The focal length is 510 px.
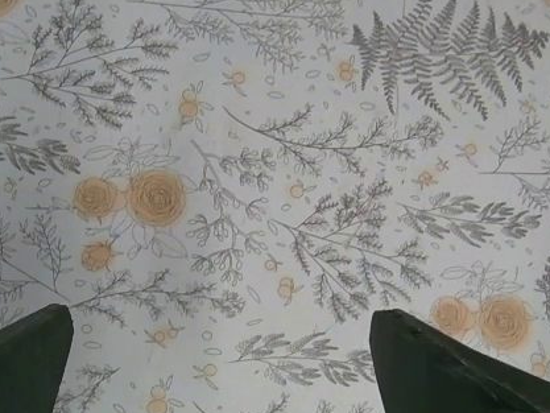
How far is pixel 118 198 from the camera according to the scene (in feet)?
1.107

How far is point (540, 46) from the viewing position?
0.418 meters

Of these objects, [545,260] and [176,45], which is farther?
[545,260]

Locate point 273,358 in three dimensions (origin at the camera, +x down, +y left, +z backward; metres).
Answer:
(0.102, 0.001, -0.339)

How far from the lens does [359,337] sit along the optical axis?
1.156ft

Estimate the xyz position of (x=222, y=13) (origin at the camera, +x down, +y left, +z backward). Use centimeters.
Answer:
(-13.5, 3.8, -37.4)

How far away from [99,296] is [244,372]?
10.9 centimetres

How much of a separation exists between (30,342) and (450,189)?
32.9cm

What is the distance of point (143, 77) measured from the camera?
0.355 m

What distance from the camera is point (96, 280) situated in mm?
326

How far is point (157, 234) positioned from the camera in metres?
0.338

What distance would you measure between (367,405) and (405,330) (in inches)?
9.61

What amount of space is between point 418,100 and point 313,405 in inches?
9.07

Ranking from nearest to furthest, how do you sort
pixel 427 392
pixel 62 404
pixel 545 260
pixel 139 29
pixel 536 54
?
pixel 427 392 → pixel 62 404 → pixel 139 29 → pixel 545 260 → pixel 536 54

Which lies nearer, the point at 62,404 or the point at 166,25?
the point at 62,404

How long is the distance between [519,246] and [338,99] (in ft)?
0.556

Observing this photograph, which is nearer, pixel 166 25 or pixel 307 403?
pixel 307 403

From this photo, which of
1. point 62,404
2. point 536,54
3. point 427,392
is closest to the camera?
point 427,392

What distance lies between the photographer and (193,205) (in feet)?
1.136

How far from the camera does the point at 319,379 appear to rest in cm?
34.2

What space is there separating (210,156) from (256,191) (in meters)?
0.040

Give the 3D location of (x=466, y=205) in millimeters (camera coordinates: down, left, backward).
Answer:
(0, -137, -384)

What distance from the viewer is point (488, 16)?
1.359 ft
